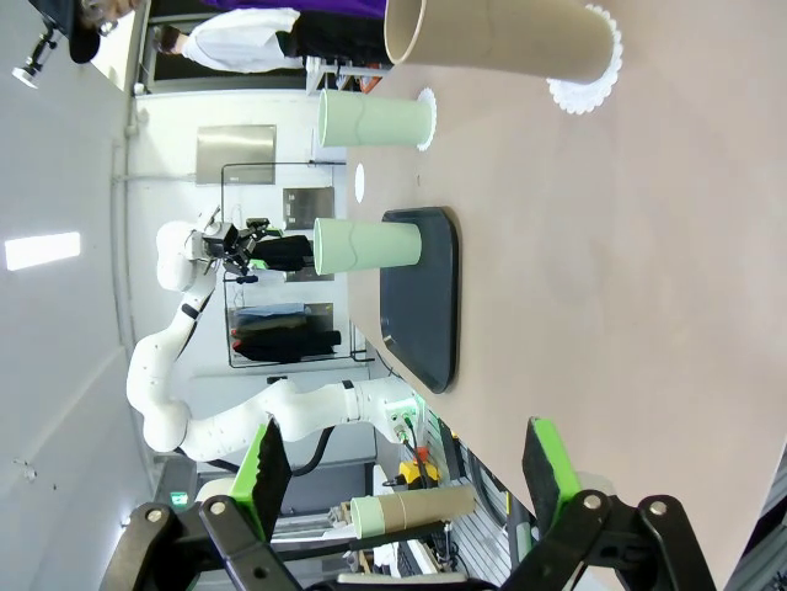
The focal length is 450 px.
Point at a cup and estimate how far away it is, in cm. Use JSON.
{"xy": [367, 244], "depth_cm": 64.9}
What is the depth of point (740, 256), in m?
0.20
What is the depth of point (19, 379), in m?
1.84
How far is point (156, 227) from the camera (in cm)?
396.3
